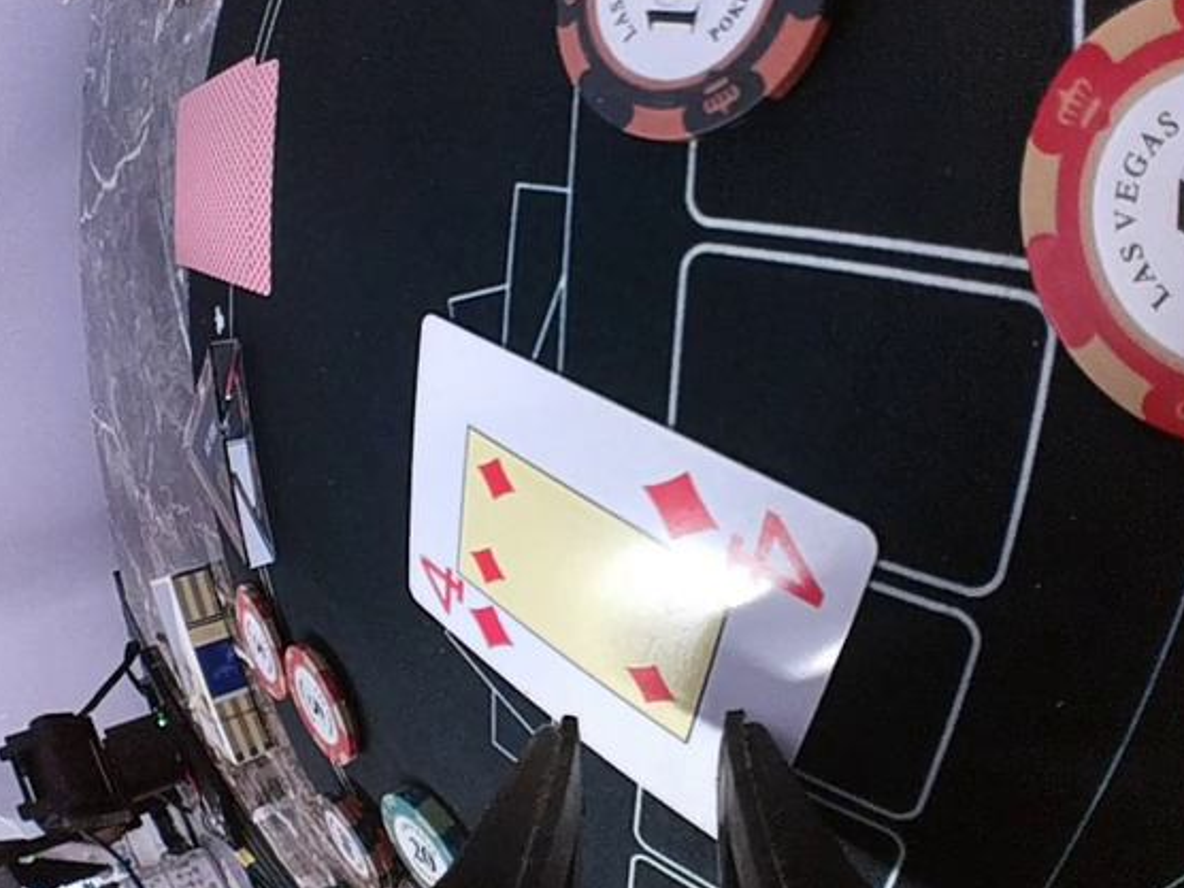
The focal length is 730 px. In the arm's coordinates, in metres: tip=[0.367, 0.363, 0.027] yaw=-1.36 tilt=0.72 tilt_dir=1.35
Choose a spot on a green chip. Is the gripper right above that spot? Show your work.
Green chip: at (424, 831)
Spot straight below the gripper: (693, 723)
Error right in the picture ≈ -0.079 m
Error up in the picture ≈ -0.073 m
Picture right, in the arm's axes = (cos(yaw), sin(yaw)) = (cos(-1.36), sin(-1.36)) = (0.209, -0.978)
Picture up, in the arm's axes = (-sin(yaw), cos(yaw)) = (0.978, 0.209)
Move = error right * picture right + error up * picture up = -0.079 * (0.209, -0.978) + (-0.073) * (0.978, 0.209) = (-0.088, 0.062) m
Target = tip + move = (0.367, 0.363) + (-0.088, 0.062) = (0.279, 0.425) m
Distance to move = sqrt((-0.088)^2 + 0.062^2) = 0.108 m
Lined up (within 0.02 m)? 0.108 >= 0.02, so no
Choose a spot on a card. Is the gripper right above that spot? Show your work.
Card: at (652, 586)
Spot straight below the gripper: (693, 723)
Error right in the picture ≈ -0.008 m
Error up in the picture ≈ 0.021 m
Picture right, in the arm's axes = (cos(yaw), sin(yaw)) = (cos(-1.36), sin(-1.36)) = (0.209, -0.978)
Picture up, in the arm's axes = (-sin(yaw), cos(yaw)) = (0.978, 0.209)
Move = error right * picture right + error up * picture up = -0.008 * (0.209, -0.978) + 0.021 * (0.978, 0.209) = (0.019, 0.012) m
Target = tip + move = (0.367, 0.363) + (0.019, 0.012) = (0.386, 0.375) m
Distance to move = sqrt(0.019^2 + 0.012^2) = 0.022 m
Lined up (within 0.02 m)? 0.022 >= 0.02, so no
